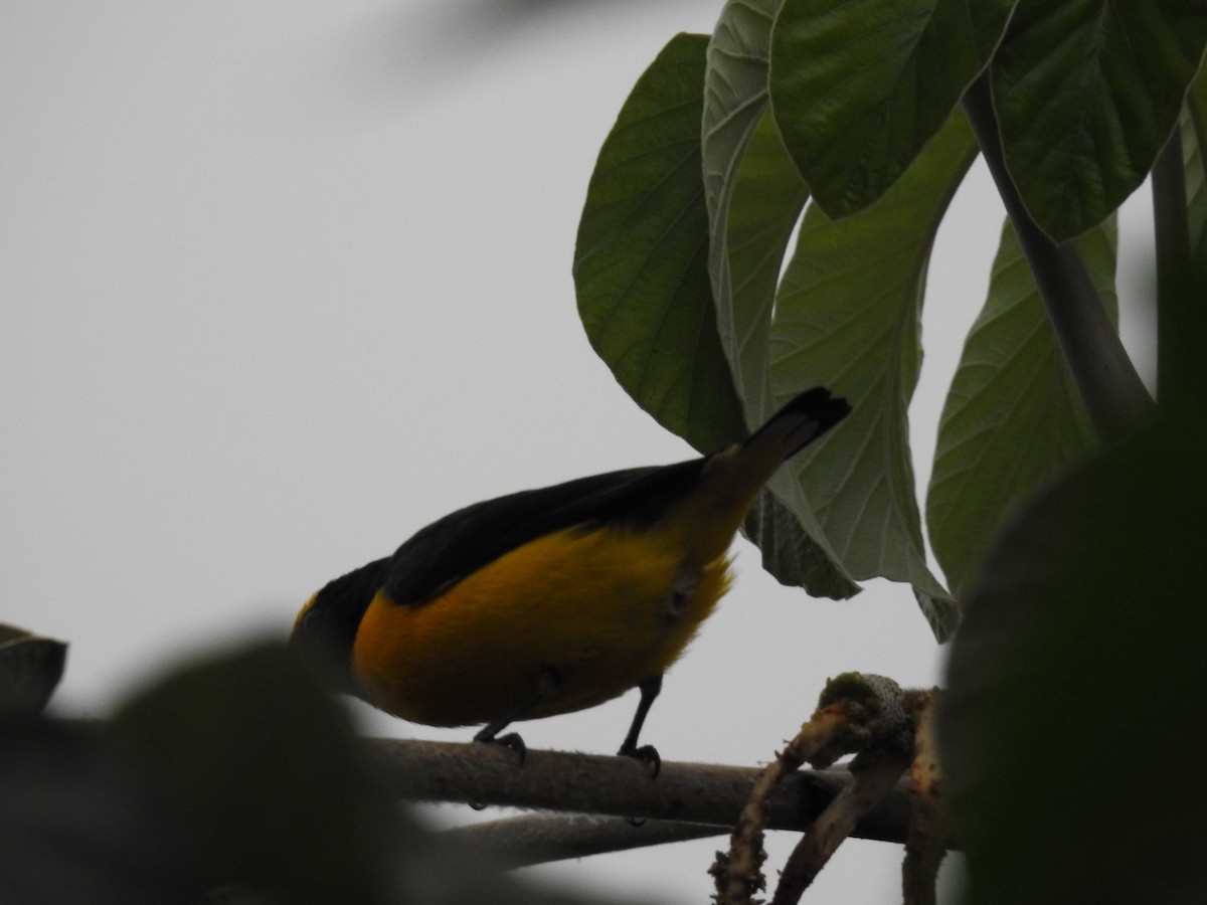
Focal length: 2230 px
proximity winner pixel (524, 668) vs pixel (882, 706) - pixel (882, 706)
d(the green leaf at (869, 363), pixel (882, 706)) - 124 mm
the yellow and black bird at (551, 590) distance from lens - 393 mm
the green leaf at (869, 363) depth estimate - 386 mm
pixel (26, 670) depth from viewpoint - 172 mm
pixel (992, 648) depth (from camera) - 168 mm
